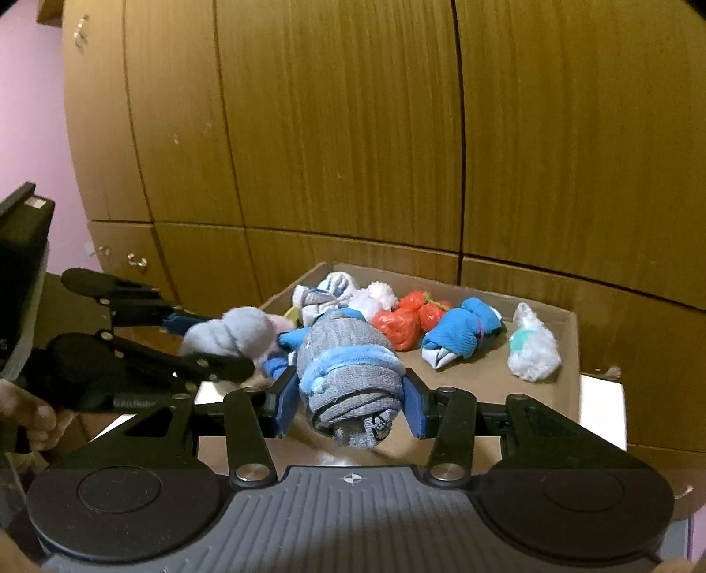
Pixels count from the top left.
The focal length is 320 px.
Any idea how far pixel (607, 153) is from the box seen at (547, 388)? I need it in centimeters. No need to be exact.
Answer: Somewhere around 22cm.
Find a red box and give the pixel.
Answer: I can't answer that: there isn't a red box in the photo.
